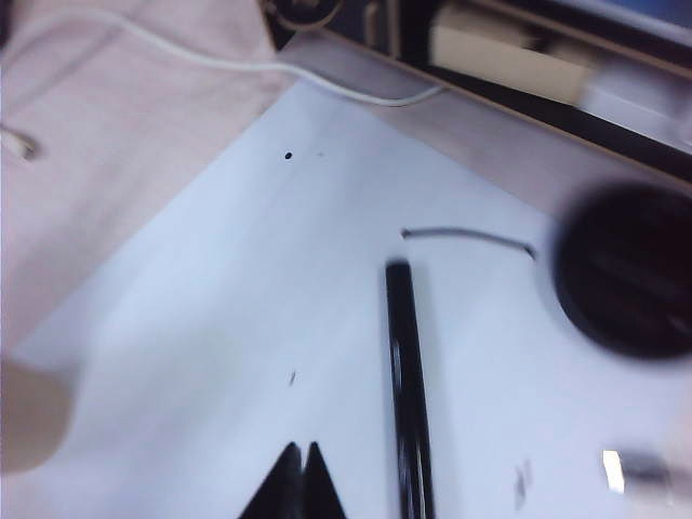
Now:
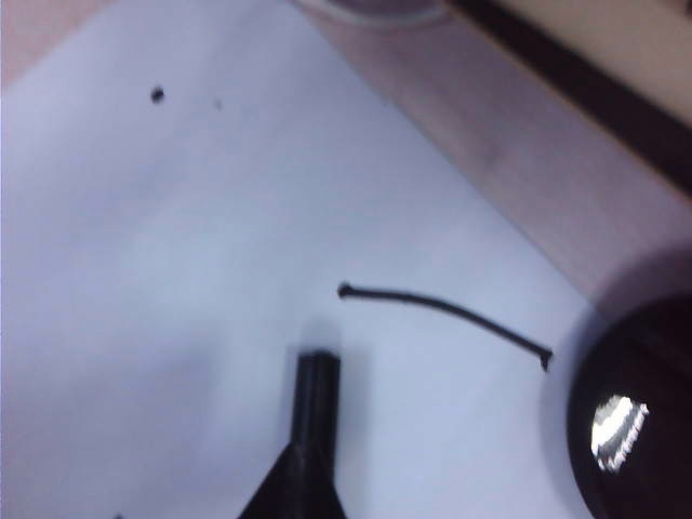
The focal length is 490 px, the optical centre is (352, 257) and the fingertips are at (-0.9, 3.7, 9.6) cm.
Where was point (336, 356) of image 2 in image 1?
[406, 264]
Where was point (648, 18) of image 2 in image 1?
[518, 54]
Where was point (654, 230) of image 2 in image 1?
[578, 173]
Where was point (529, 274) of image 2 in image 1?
[512, 209]
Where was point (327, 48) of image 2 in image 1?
[376, 120]
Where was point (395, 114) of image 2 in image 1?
[421, 145]
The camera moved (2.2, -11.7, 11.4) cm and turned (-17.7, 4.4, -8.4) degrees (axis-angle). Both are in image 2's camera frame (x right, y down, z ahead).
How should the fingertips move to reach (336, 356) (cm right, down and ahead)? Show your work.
Match in image 1: (406, 264)
Lens distortion: small
Without the rotation = (406, 264) rotated by (17.7, -4.4, 8.4) degrees = (379, 115)
Parallax in y = 115 - 356 = -241 px
Pixels from centre = 115 - 257 = -142 px
Depth = (focal length * move down - pixels from centre * move ahead) / parallax = (490 * (-11.7) - (-142) * 11.4) / (-241) = (-5733 - (-1618.8)) / (-241) = -4114.2 / (-241) = 17.1 cm
Right of the camera = (x - centre x) * depth / focal length = (336 - 352) * 17.1 / 490 = -0.6 cm
Down from the camera = (y - centre y) * depth / focal length = (356 - 257) * 17.1 / 490 = 3.5 cm
Offset = (right, down, depth) - fingertips = (-0.6, 3.5, 17.1) - (-0.9, 3.7, 9.6) = (0.3, -0.2, 7.5) cm
Between the fingers? no
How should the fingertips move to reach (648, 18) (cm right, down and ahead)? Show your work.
Match in image 1: (518, 54)
Lens distortion: small
Without the rotation = (518, 54) rotated by (17.7, -4.4, 8.4) degrees = (549, -116)
Parallax in y = -116 - 18 = -134 px
Pixels from centre = -116 - 257 = -373 px
Depth = (focal length * move down - pixels from centre * move ahead) / parallax = (490 * (-11.7) - (-373) * 11.4) / (-134) = (-5733 - (-4252.2)) / (-134) = -1480.8 / (-134) = 11.1 cm
Right of the camera = (x - centre x) * depth / focal length = (648 - 352) * 11.1 / 490 = 6.7 cm
Down from the camera = (y - centre y) * depth / focal length = (18 - 257) * 11.1 / 490 = -5.4 cm
Offset = (right, down, depth) - fingertips = (6.7, -5.4, 11.1) - (-0.9, 3.7, 9.6) = (7.6, -9.1, 1.5) cm
Between the fingers? no
